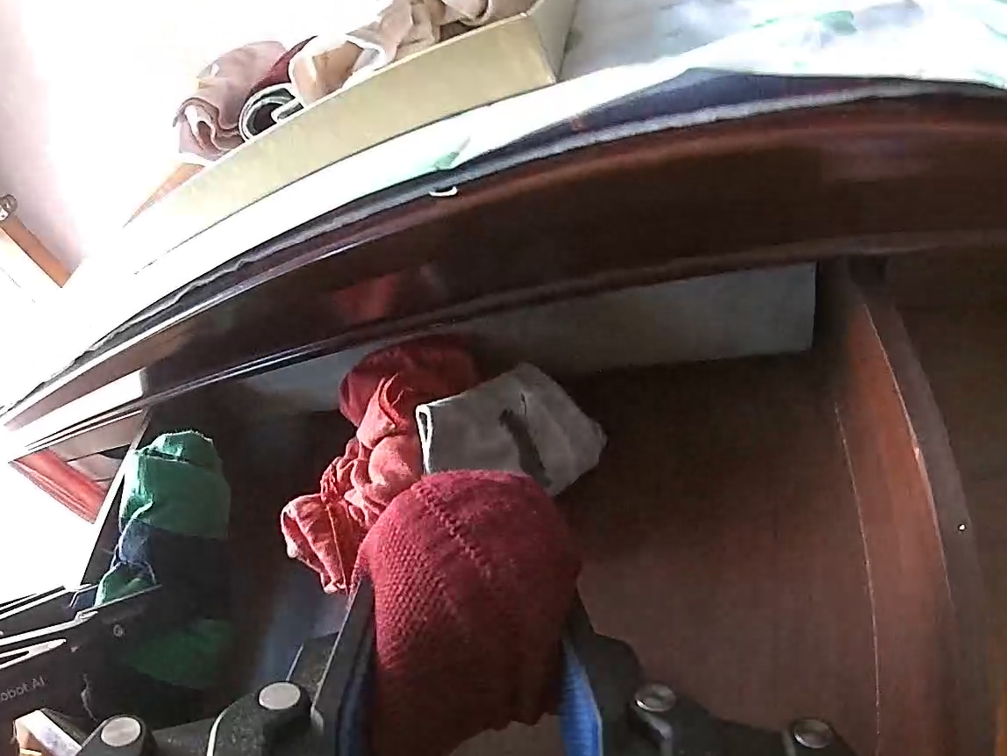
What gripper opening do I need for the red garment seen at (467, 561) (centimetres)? 3.5 centimetres
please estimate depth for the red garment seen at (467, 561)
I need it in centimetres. 9.3 centimetres
